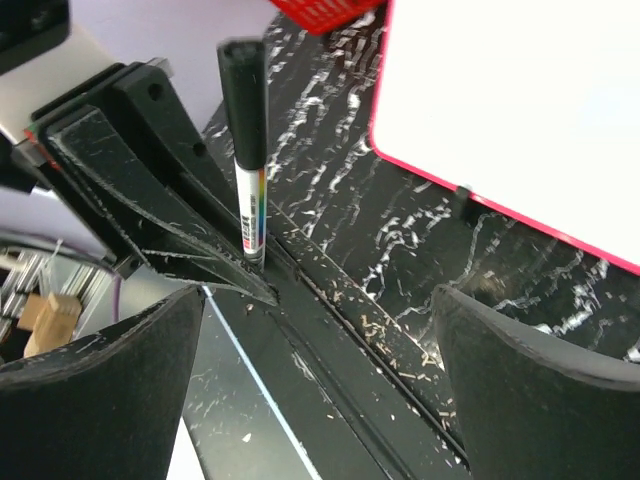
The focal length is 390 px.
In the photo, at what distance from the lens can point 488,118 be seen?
0.32 meters

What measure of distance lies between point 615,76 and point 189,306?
28.3 centimetres

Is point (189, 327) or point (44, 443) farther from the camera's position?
point (189, 327)

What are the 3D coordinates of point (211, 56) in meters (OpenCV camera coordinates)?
(-0.205, -0.342, 0.708)

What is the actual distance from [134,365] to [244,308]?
431 mm

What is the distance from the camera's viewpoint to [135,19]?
2.024 ft

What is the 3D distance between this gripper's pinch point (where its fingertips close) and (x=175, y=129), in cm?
10.5

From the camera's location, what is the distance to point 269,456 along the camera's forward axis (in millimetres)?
425

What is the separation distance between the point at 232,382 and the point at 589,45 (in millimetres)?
483

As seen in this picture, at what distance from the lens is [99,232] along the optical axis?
200mm

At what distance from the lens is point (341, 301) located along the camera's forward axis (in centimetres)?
45.0

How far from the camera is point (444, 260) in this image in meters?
0.37

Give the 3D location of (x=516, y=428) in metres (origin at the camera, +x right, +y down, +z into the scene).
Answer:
(0.042, 0.040, 0.084)

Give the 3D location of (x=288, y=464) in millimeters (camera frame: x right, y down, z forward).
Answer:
(-37, 231, 408)

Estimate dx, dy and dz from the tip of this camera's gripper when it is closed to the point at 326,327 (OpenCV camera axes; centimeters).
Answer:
(0.4, 7.2, 28.1)

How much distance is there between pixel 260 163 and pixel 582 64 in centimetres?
24.9

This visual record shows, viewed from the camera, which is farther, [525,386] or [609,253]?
[609,253]

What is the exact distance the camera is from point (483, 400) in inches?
3.94

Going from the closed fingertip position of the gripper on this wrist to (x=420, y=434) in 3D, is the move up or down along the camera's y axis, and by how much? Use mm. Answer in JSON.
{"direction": "down", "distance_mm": 145}

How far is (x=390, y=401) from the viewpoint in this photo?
361 millimetres

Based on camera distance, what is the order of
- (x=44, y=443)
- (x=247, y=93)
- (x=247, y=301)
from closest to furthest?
(x=44, y=443) < (x=247, y=93) < (x=247, y=301)

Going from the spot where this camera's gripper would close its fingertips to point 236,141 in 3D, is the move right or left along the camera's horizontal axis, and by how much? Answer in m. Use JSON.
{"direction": "left", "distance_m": 0.024}

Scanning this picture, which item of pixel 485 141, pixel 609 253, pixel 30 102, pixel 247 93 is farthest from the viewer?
pixel 485 141

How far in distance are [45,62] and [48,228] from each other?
693 millimetres

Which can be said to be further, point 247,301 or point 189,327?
point 247,301

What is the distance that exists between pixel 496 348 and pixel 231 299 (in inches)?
18.97

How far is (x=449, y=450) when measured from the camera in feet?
1.05
